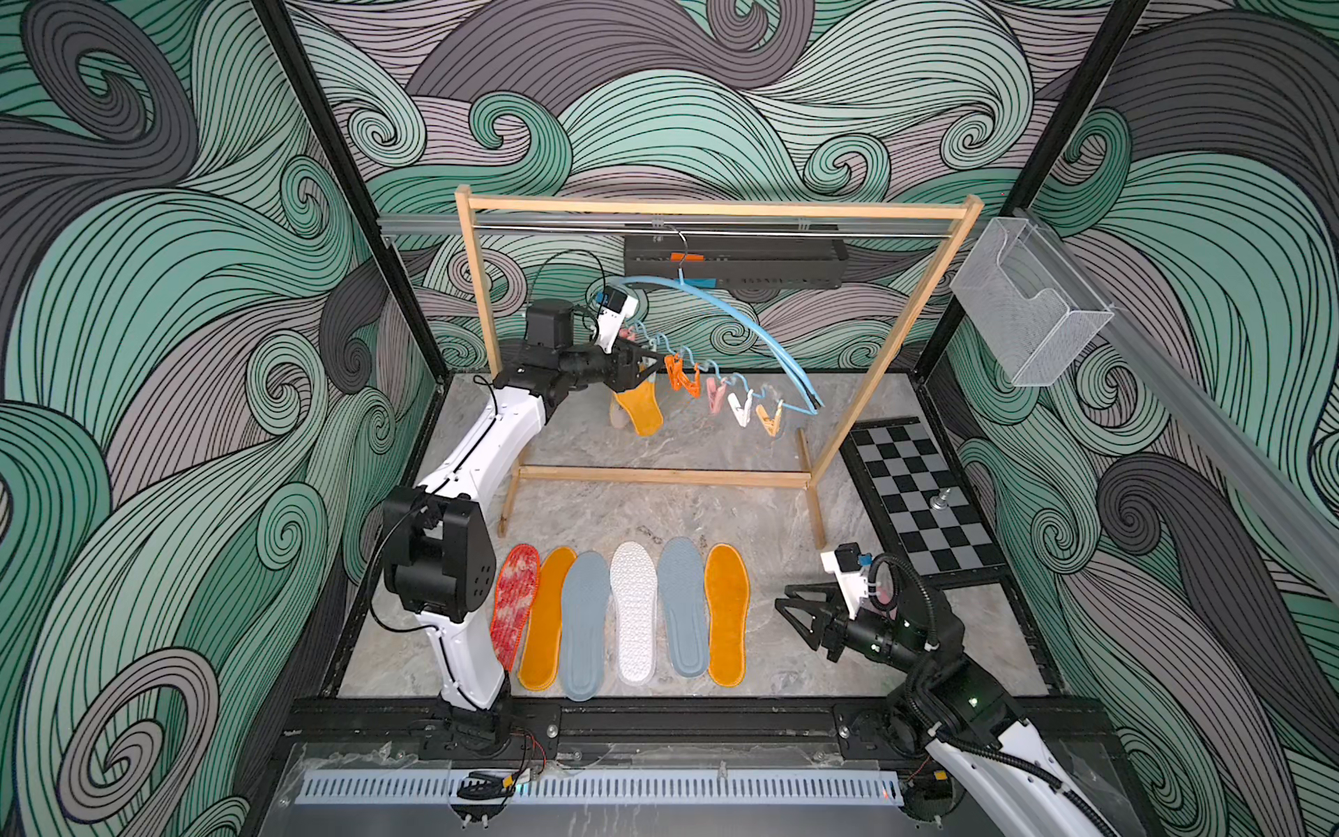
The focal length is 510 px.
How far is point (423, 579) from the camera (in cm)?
50.3
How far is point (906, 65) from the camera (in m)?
0.789
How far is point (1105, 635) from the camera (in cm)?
78.1
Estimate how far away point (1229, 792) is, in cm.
61.4
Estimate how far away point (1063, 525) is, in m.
0.861
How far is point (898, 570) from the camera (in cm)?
90.9
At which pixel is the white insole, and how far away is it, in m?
(634, 580), 0.897 m
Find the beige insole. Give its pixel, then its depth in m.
(619, 416), 0.995 m
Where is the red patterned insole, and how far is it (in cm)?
(517, 574), 90.6 cm
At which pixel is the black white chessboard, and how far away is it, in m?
(928, 516), 0.941 m
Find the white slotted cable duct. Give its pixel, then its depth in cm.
(532, 788), 71.5 cm
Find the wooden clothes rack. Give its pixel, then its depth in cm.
(812, 483), 100.4 cm
